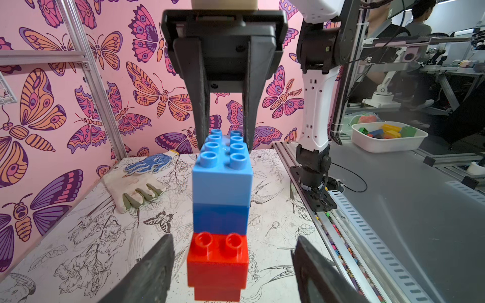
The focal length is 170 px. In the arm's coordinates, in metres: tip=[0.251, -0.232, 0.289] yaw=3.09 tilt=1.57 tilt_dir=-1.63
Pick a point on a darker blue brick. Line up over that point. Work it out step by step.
Darker blue brick: at (220, 219)
Spot straight below the gripper: (235, 244)
Gap right in the image ≈ -0.007 m
Gap up in the image ≈ 0.005 m
Image right, in the arm's axes = (cos(yaw), sin(yaw)) = (cos(3.09), sin(3.09)) = (-0.999, 0.052)
Image up, in the arm's axes = (-sin(yaw), cos(yaw)) = (-0.052, -0.999)
Move = gap right × image right + gap up × image up = -0.007 × (-0.999, 0.052) + 0.005 × (-0.052, -0.999) = (0.007, -0.005) m
Goal = tip + move = (0.251, -0.232) + (0.007, -0.005) = (0.258, -0.237) m
Distance to move = √(0.007² + (-0.005)²) = 0.009 m
Lined up before the move (within 0.02 m)? 0.009 < 0.02, so yes
